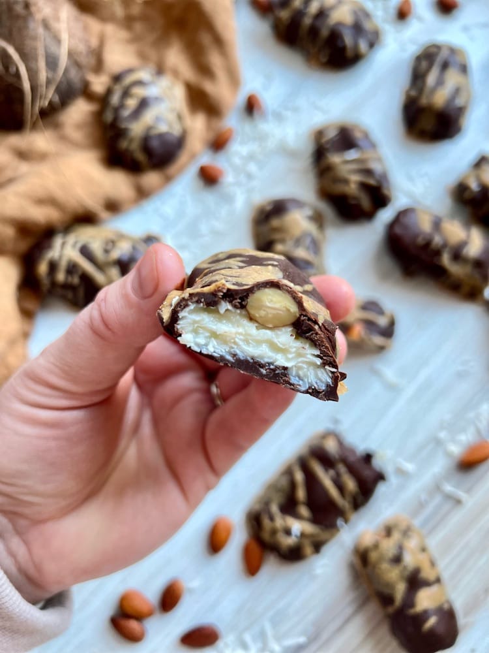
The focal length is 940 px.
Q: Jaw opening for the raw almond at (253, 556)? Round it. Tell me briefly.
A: The raw almond at (253, 556) has a width of 1 centimeter.
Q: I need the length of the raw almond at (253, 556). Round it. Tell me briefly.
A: The overall length of the raw almond at (253, 556) works out to 2 centimeters.
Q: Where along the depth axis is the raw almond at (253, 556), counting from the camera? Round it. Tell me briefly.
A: The raw almond at (253, 556) lies at roughly 52 centimeters from the camera.
